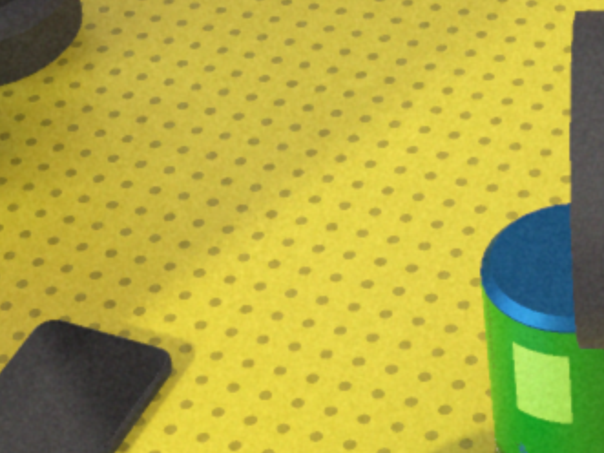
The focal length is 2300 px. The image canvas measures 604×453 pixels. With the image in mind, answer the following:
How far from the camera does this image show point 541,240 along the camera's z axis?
918mm

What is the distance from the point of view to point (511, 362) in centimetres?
91.2

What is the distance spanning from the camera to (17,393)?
1033 millimetres

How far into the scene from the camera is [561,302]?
0.891m

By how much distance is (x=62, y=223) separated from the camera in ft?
3.709
